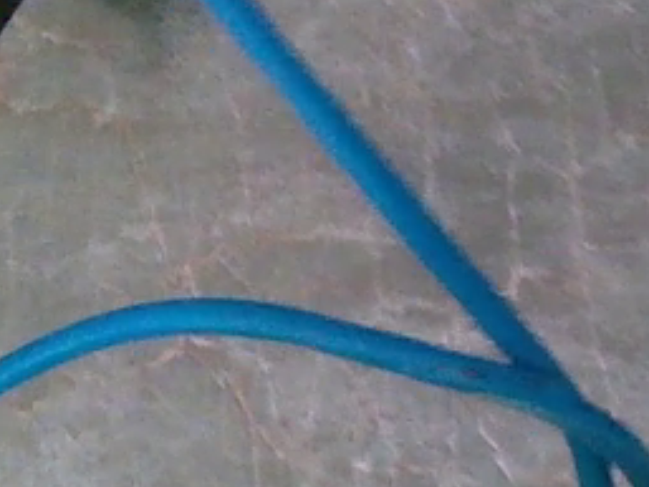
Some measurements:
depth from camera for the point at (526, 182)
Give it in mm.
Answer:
Depth: 189 mm.
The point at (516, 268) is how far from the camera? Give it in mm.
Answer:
Roughly 192 mm.
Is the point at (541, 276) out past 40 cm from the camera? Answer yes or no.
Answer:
No.
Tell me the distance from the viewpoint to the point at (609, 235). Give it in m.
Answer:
Looks like 0.177 m.
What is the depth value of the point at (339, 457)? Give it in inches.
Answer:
It's roughly 9.0 in from the lens.
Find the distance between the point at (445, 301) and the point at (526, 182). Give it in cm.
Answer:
That's roughly 3.2 cm.
